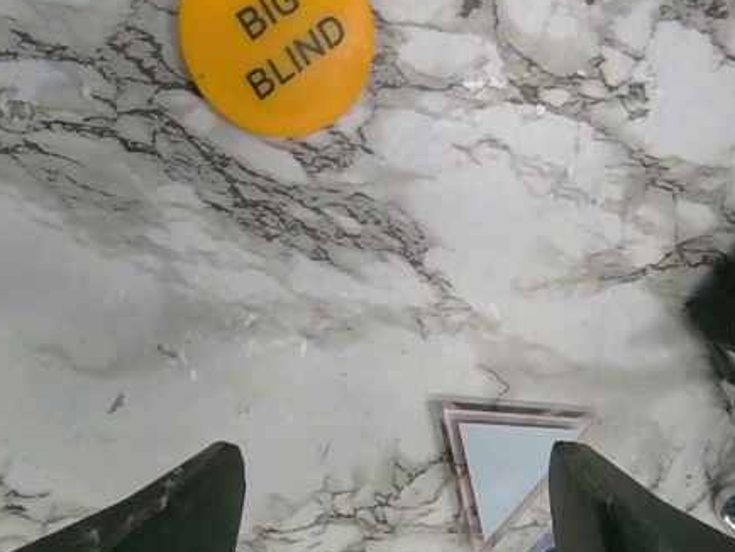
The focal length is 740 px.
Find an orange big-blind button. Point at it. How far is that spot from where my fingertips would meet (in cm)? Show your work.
Where the fingertips would meet: at (399, 459), depth ≈ 14.9 cm
Orange big-blind button: at (276, 17), depth ≈ 17.7 cm
Ahead = object depth − fingertip depth = 17.7 − 14.9 = 2.8 cm
Right of the fingertips ≈ -3.1 cm
Down from the fingertips ≈ -10.3 cm
Total distance = √(ahead² + right² + down²) = √(2.8² + (-3.1)² + (-10.3)²) = 11.1 cm
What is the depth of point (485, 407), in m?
0.259
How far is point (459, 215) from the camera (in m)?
0.225
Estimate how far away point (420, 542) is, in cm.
26.9
